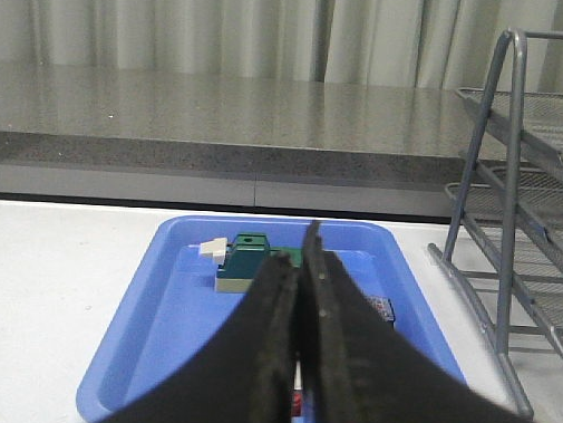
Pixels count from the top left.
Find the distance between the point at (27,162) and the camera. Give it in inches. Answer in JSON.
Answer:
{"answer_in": 28.6}
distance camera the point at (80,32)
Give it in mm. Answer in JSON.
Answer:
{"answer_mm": 1251}
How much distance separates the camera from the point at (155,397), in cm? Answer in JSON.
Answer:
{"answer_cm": 7.0}
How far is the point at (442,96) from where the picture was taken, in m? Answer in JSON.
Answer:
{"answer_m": 1.175}
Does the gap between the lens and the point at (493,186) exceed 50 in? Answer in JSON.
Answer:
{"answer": false}
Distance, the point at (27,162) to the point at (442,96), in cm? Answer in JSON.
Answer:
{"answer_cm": 83.9}
